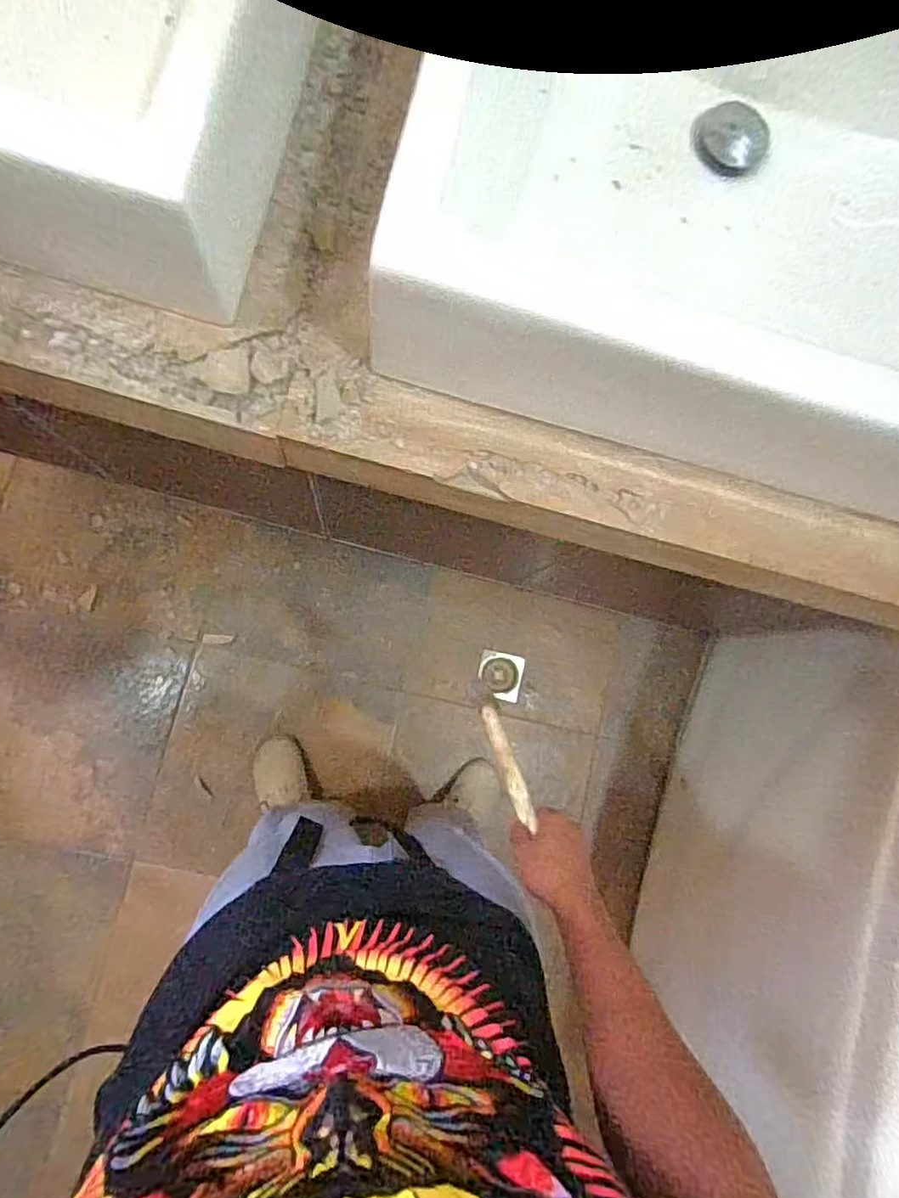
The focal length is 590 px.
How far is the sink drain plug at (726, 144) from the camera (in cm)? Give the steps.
Endpoints: (690, 139), (770, 139)
Real span ≈ 7.7 cm
Span in pixels = 770 − 690 = 80 px
Distance = focal length × real span ÷ span in pixels = 590 × 7.7 ÷ 80 = 56.8 cm
